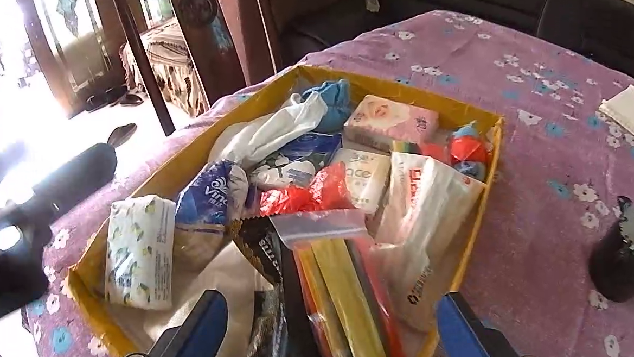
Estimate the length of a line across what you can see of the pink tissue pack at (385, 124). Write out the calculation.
True span ≈ 7.8 cm
Edges: (350, 116), (433, 136)
Apparent span = √((433 − 350)² + (136 − 116)²) = 85 px
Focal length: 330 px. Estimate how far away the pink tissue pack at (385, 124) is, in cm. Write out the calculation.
Depth = focal length × true span / apparent span = 330 × 7.8 / 85 = 30.3 cm
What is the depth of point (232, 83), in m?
0.820
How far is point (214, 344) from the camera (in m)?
0.100
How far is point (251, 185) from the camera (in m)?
0.253
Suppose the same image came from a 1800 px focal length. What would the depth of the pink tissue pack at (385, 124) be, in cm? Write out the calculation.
Depth = focal length × true span / apparent span = 1800 × 7.8 / 85 = 165.2 cm
